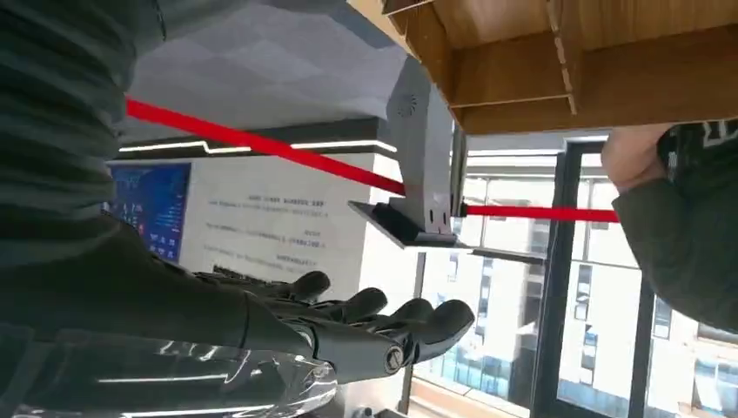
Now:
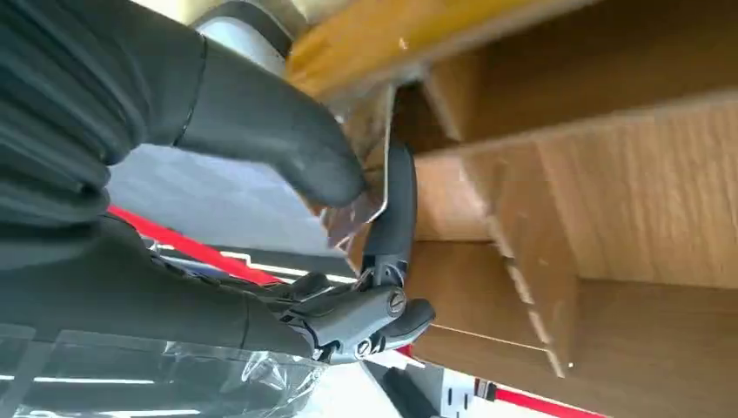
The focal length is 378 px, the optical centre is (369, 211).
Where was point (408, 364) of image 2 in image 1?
[391, 198]
